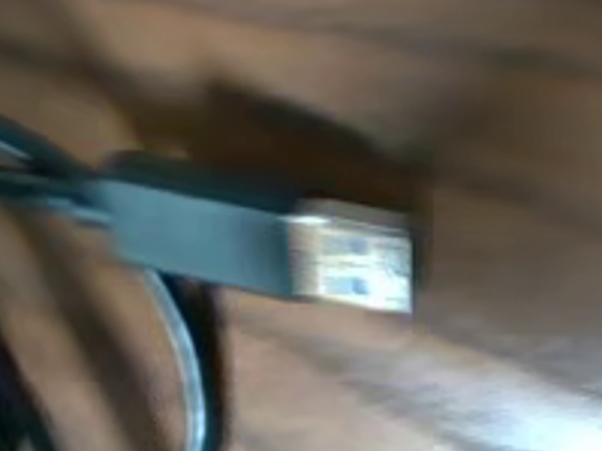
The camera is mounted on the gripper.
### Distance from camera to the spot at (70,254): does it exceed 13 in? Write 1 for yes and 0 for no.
0

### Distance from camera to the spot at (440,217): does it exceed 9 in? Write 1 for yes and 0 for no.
0

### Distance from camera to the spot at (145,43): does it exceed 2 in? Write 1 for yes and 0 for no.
1

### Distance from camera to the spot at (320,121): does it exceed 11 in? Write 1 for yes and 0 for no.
0

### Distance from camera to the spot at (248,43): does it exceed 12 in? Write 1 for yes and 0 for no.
0

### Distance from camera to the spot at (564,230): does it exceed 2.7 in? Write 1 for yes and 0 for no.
1

